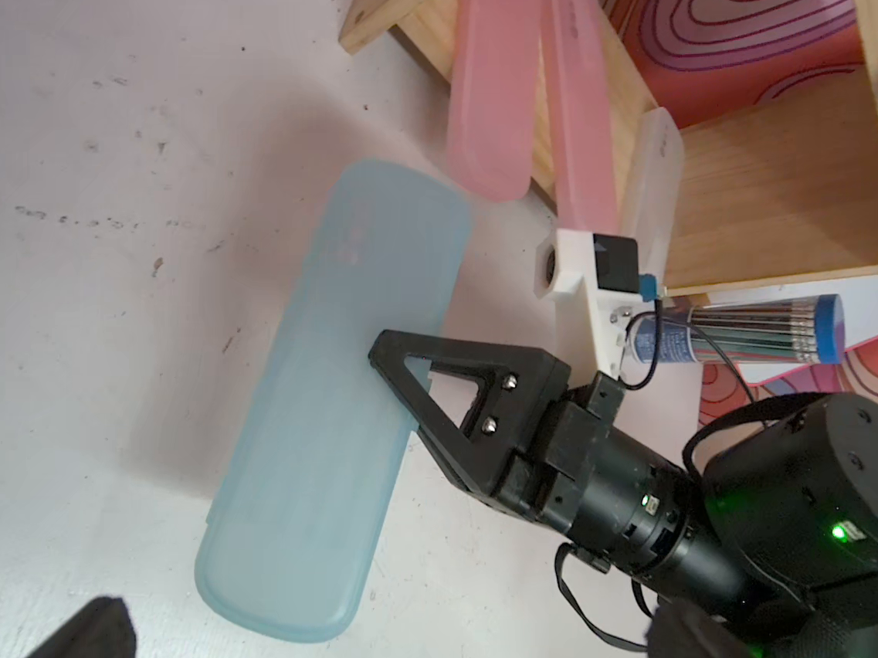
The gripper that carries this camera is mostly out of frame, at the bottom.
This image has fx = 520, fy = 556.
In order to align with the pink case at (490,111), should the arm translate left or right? right
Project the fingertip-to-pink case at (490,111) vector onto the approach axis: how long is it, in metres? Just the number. 0.319
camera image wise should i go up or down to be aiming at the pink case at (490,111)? up
